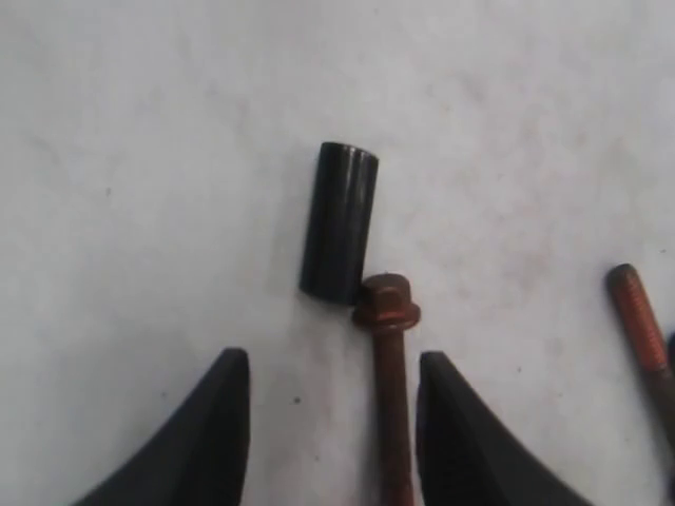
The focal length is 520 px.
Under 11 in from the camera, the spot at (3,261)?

Yes

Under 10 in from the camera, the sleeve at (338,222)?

Yes

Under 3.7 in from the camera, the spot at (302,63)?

No

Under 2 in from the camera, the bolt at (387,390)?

No

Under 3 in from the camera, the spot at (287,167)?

No

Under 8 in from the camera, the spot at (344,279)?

Yes

